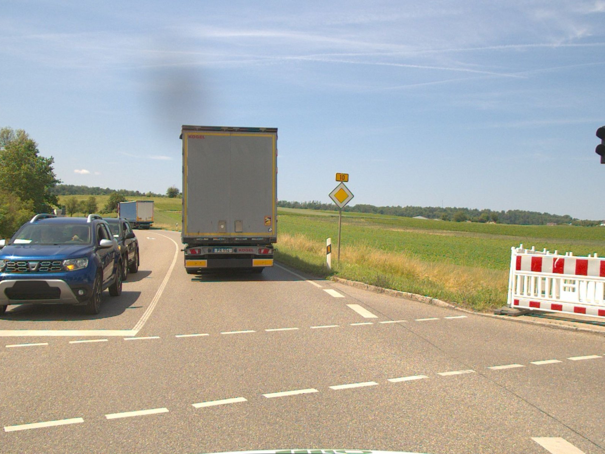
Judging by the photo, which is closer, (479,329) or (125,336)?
(125,336)

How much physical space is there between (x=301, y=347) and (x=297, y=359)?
0.64 metres

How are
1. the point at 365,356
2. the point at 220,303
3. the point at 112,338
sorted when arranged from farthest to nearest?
1. the point at 220,303
2. the point at 112,338
3. the point at 365,356

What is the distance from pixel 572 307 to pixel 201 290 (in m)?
7.98

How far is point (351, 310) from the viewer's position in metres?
11.2

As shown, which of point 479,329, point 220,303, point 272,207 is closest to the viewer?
point 479,329

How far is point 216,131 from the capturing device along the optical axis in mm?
15703

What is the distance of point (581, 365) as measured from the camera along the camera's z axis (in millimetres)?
7247

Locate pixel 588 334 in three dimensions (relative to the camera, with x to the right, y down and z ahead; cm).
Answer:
(433, 155, 933)

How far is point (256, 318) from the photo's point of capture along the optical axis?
33.8ft

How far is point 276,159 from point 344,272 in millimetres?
3899

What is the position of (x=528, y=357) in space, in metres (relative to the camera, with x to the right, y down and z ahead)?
(2.77, 1.52, 7.55)

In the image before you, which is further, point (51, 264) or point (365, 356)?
point (51, 264)

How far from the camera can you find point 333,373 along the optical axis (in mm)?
6554

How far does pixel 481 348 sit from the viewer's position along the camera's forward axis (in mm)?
8093

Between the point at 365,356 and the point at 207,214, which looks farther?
the point at 207,214

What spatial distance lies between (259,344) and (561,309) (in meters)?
5.45

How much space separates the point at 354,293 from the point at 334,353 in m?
6.31

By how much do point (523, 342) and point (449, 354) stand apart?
1.57m

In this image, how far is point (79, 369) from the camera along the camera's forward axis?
21.3 feet

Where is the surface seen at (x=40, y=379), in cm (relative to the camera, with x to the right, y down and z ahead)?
(-260, 144, 601)

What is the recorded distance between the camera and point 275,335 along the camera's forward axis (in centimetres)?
882

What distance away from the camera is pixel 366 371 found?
6687 millimetres
